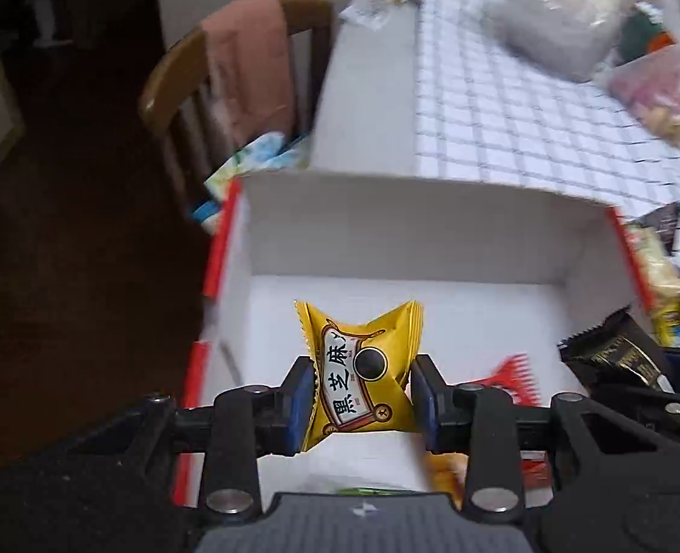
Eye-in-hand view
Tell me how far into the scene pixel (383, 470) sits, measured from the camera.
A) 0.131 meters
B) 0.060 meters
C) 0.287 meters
C)
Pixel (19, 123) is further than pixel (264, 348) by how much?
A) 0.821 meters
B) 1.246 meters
B)
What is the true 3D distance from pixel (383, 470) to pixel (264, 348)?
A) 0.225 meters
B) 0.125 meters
B)
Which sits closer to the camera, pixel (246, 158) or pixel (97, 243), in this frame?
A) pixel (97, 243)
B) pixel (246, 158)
B)
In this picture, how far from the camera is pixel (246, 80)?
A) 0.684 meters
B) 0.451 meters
A)
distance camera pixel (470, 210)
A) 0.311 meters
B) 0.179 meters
A)
